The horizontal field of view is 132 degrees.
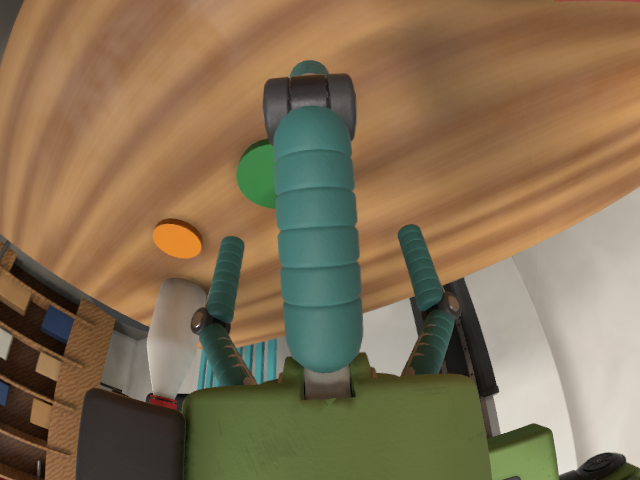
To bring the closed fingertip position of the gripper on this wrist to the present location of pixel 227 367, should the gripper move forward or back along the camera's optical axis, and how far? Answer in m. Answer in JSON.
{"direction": "back", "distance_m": 0.037}

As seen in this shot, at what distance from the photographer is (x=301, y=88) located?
0.04 m

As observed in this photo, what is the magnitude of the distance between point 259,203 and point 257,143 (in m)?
0.04

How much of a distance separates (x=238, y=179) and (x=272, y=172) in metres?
0.02

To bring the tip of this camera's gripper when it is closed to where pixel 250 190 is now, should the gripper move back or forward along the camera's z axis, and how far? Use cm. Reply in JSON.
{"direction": "forward", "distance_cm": 4.0}

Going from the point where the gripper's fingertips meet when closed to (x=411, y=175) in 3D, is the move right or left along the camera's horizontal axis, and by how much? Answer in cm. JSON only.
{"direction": "right", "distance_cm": 6.3}

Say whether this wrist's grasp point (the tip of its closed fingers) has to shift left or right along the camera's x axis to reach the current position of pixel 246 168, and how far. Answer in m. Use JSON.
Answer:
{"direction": "left", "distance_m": 0.043}

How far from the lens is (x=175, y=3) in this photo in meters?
0.09

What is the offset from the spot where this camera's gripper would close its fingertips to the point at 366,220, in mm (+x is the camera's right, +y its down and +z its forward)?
(36, 6, 77)

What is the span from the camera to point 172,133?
142mm

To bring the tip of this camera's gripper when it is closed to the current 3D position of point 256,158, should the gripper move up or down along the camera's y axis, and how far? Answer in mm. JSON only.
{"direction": "up", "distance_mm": 26}

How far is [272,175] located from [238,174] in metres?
0.02

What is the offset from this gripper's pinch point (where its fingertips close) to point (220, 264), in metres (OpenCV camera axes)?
(-0.050, 0.034, 0.004)

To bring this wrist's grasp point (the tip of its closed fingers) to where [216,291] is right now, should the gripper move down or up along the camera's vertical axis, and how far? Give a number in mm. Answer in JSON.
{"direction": "down", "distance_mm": 46}

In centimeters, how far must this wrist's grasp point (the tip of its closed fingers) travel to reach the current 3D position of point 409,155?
7.4

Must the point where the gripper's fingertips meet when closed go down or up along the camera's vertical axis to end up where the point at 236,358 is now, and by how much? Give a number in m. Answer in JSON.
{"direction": "down", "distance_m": 0.068}

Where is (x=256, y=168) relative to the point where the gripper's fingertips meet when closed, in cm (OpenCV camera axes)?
(-3.7, -2.2, 2.7)

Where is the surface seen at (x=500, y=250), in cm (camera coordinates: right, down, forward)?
(19.0, 1.1, 24.9)

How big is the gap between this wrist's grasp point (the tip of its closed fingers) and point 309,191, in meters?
0.09

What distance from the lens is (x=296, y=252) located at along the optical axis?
1.63 inches
